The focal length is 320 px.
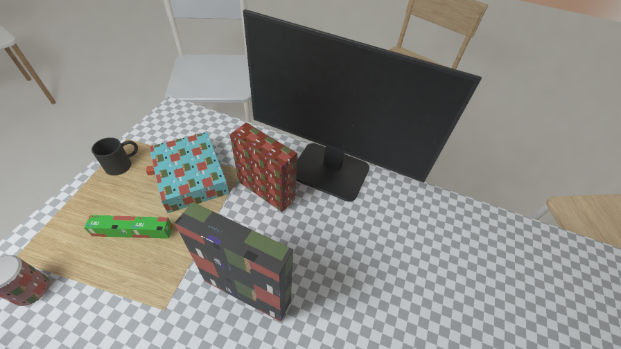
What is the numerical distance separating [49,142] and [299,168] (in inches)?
74.10

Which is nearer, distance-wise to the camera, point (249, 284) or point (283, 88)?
point (249, 284)

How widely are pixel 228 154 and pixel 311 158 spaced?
0.268 metres

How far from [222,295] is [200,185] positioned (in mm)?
296

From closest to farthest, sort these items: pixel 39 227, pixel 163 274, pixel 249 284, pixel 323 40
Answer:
pixel 249 284, pixel 323 40, pixel 163 274, pixel 39 227

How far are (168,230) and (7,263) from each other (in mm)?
311

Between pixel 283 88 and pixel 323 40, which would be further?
pixel 283 88

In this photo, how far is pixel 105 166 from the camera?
36.18 inches

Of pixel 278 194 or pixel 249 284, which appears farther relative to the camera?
pixel 278 194

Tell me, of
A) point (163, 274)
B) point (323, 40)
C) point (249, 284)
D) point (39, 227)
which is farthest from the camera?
point (39, 227)

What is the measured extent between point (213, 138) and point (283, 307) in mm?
620

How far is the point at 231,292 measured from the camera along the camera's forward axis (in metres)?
0.735

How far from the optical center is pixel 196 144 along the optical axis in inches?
38.10

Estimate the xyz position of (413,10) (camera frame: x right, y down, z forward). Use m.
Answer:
(0.608, -0.973, 1.898)

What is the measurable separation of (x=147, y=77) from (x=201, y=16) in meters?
1.014

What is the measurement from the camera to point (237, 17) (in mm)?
1731

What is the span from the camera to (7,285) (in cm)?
64.3

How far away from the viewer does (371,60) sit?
68.7cm

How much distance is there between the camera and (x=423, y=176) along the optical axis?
0.859 m

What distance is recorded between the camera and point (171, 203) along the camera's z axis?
0.859 metres

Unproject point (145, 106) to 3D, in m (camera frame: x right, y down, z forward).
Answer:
(-1.159, -0.481, 2.261)

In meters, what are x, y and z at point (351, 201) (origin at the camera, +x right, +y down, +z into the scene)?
(0.121, 0.078, 0.945)

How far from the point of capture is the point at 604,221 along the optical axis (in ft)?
4.317
